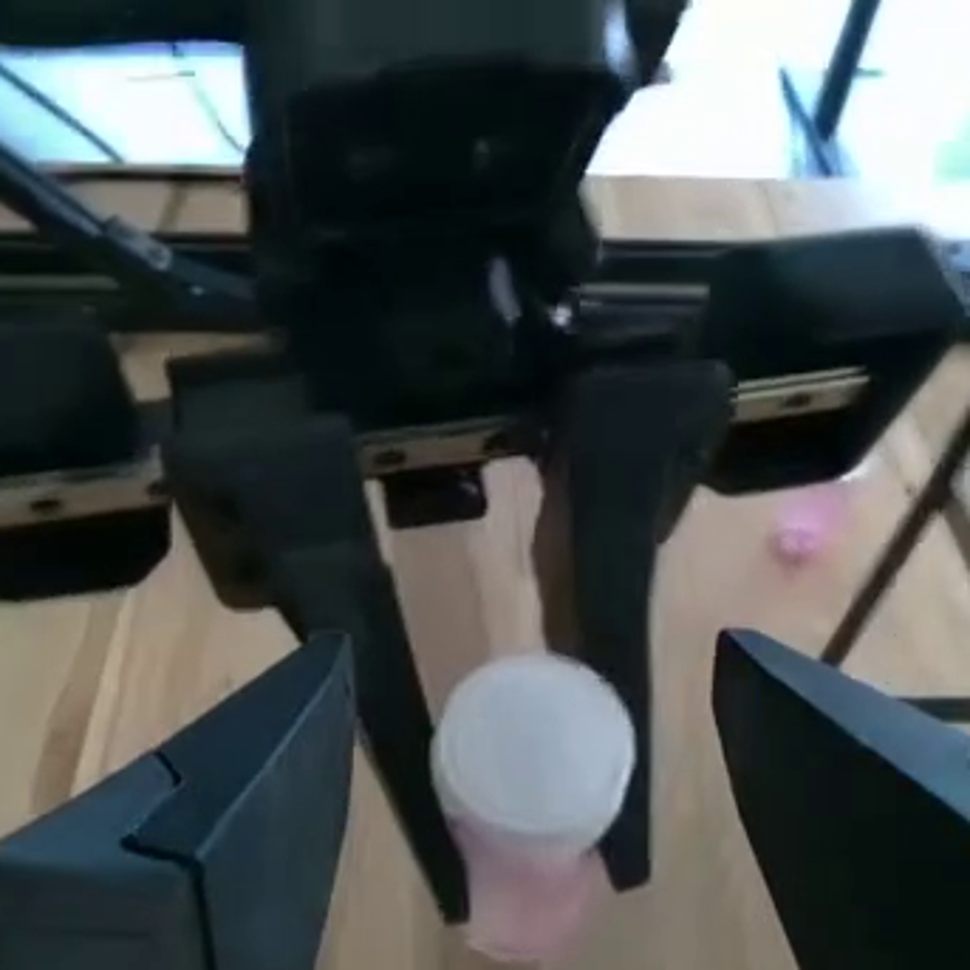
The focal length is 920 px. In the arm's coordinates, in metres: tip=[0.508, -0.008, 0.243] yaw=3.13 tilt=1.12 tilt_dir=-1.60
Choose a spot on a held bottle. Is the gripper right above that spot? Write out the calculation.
Held bottle: at (533, 793)
Spot straight below the gripper: (537, 758)
Gap right in the image: about 0.000 m
Gap up in the image: about -0.005 m
Image right, in the arm's axes = (cos(yaw), sin(yaw)) = (cos(3.13), sin(3.13)) = (-1.000, 0.012)
Image up, in the arm's axes = (-sin(yaw), cos(yaw)) = (-0.012, -1.000)
Move = gap right * image right + gap up * image up = 0.000 * (-1.000, 0.012) + (-0.005) * (-0.012, -1.000) = (0.000, 0.005) m
New position = tip + move = (0.508, -0.008) + (0.000, 0.005) = (0.508, -0.003) m
Length of the move = sqrt(0.000^2 + 0.005^2) = 0.005 m
Lined up (within 0.02 m)? 0.005 < 0.02, so yes
